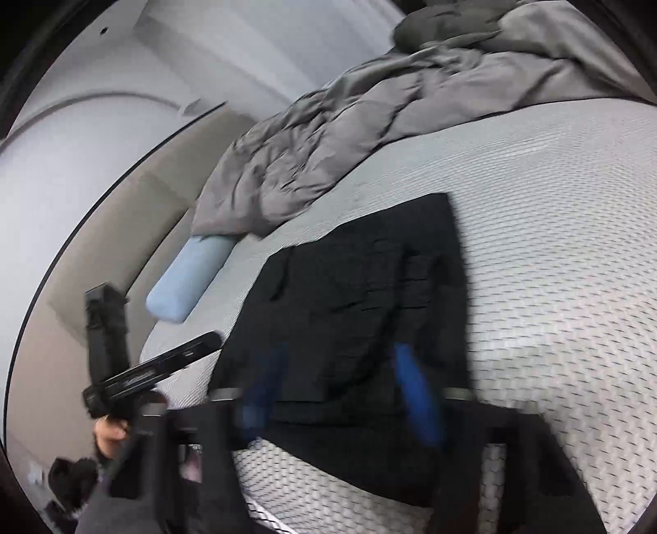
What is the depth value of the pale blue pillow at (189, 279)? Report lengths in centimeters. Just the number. 87.6
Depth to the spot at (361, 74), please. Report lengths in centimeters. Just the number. 51.2
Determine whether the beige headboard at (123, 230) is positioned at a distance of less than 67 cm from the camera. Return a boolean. False
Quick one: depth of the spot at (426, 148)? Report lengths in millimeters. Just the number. 416
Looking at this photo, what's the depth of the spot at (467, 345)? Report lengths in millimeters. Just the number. 166
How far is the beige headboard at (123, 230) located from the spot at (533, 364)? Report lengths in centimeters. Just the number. 147.1
